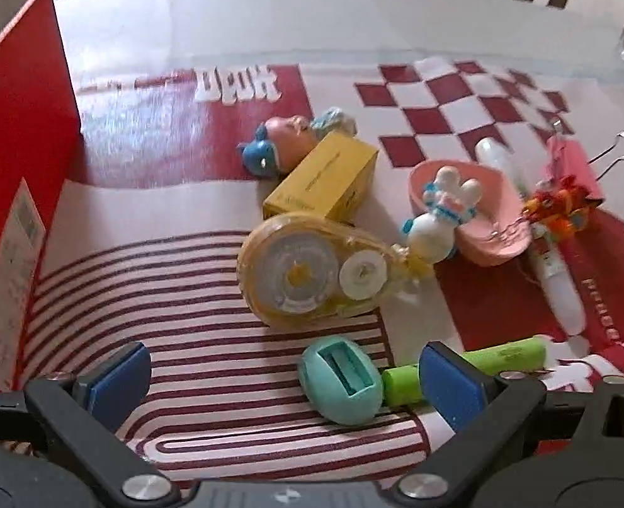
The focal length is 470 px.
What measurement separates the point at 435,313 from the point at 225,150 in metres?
0.15

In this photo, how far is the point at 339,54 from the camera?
1.218 ft

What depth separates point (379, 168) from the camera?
28.5 centimetres

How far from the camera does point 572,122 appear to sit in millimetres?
357

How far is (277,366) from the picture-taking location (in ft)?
0.66

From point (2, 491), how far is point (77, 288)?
0.17m

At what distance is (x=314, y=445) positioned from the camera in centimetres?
17.1

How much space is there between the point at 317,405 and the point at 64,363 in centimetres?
11.2

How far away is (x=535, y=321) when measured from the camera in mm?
226

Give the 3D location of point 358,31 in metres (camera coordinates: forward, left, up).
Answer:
(0.405, -0.045, 0.206)

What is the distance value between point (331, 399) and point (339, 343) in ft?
0.08

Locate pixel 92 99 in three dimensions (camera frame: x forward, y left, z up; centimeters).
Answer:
(30.3, 15.8, 11.2)

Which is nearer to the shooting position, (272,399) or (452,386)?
(452,386)

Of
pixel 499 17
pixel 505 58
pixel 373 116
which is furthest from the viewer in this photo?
pixel 499 17

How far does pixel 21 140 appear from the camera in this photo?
188mm

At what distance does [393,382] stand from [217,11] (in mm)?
380

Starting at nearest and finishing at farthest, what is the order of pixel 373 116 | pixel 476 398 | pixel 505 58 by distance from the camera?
pixel 476 398 → pixel 373 116 → pixel 505 58

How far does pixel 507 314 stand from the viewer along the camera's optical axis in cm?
22.8

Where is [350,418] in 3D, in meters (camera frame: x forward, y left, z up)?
(0.177, -0.015, -0.064)

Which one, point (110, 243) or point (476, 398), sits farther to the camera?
point (110, 243)

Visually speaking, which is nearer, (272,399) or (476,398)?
(476,398)

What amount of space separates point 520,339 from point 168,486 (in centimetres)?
20.2

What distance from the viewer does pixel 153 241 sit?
233 millimetres
